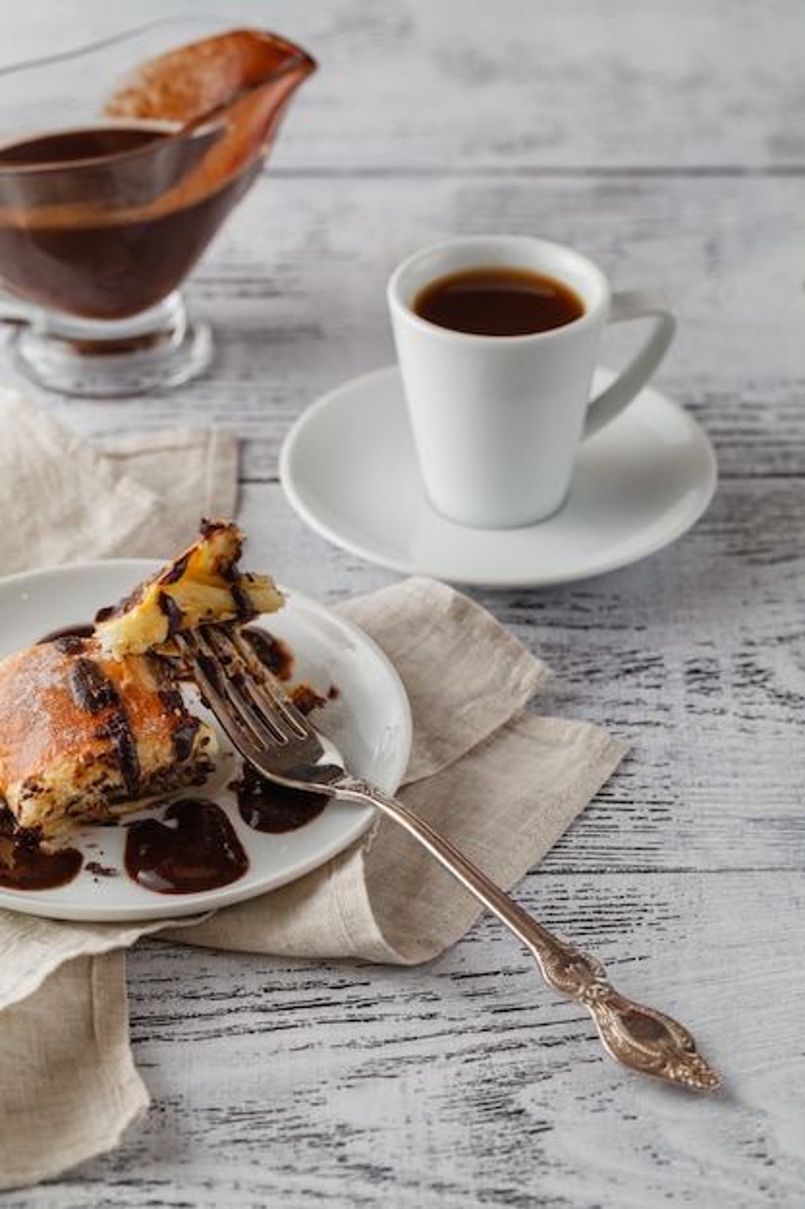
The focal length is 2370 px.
between point (111, 1036) and the white coffee cup located at (512, 379) which is further from camera white coffee cup located at (512, 379)
How far does the camera sit from the white saucer, in cm? Number only. 70.3
Which one's nearer, the black coffee in cup located at (499, 302) or the silver fork? silver fork
depth of the ornate fork handle located at (562, 962)
Measure in cm. Number only. 55.6
Which has more distance from the camera: point (603, 518) or point (72, 835)? point (603, 518)
how far between the white coffee cup located at (512, 379) and the white saucer located at (558, 549)
Measure in cm. Number only. 5.5
